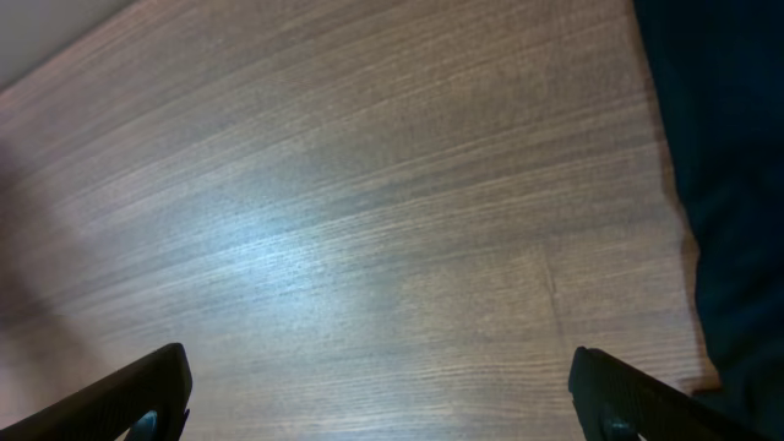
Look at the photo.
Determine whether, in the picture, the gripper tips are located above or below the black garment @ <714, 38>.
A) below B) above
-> A
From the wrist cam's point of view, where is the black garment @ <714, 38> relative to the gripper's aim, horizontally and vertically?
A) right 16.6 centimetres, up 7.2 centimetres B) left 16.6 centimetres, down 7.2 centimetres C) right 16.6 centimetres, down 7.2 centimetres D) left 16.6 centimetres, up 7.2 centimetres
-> A
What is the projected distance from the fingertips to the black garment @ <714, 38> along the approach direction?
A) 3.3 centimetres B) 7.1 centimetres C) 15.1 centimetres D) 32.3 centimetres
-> C
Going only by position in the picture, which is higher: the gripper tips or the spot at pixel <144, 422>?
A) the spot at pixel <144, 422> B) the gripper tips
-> B
